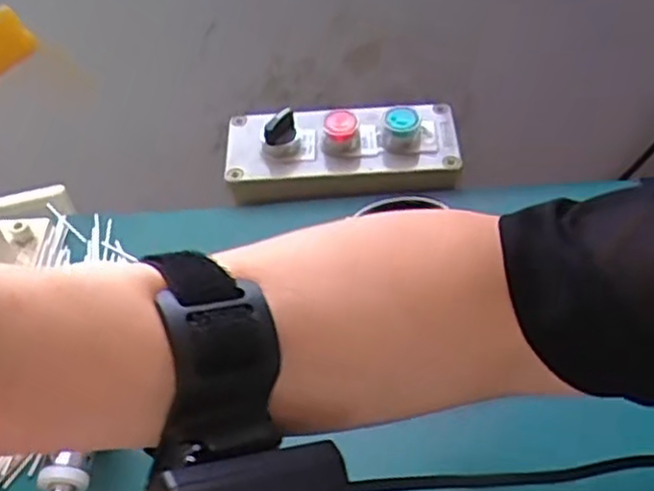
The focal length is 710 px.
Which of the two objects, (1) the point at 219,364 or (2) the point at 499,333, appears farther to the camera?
(2) the point at 499,333

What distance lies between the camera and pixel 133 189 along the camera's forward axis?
4.711 ft

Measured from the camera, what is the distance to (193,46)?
1103 mm

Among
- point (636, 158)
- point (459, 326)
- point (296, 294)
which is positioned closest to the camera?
point (296, 294)

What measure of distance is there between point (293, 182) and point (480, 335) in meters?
0.28

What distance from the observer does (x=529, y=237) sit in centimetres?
28.7

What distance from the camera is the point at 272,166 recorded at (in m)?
0.54

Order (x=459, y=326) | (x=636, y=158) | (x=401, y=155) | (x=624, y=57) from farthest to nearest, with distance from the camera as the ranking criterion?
(x=636, y=158) → (x=624, y=57) → (x=401, y=155) → (x=459, y=326)

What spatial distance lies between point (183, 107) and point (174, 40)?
6.08 inches

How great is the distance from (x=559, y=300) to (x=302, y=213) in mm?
287

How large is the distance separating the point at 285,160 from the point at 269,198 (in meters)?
0.03

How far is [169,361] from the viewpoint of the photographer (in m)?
0.21

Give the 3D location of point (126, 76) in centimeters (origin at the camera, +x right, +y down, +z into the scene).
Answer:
(-34.4, -29.0, 122.1)

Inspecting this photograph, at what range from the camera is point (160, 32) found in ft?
3.59

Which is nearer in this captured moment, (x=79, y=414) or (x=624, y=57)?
(x=79, y=414)

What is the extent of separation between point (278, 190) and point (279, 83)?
65.0 cm

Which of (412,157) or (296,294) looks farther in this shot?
(412,157)

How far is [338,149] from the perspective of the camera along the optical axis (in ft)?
1.75

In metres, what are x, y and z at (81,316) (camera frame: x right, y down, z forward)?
(-0.068, 0.020, 0.196)

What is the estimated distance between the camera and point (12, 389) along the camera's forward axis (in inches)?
7.26

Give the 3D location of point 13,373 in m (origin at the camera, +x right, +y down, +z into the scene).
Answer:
(-0.080, 0.033, 0.182)

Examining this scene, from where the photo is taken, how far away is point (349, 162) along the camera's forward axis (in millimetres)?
531

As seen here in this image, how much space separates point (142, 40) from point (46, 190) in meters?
0.57
